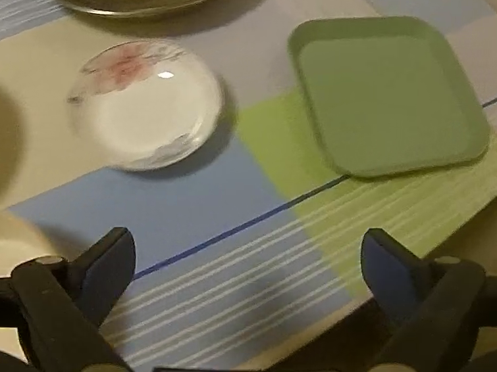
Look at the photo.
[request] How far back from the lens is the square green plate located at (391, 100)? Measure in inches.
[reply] ~14.1 in.
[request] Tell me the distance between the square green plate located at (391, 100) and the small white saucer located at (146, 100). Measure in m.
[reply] ~0.180 m.
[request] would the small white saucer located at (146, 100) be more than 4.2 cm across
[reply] Yep.
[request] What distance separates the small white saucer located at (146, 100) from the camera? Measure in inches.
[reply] ~13.3 in.
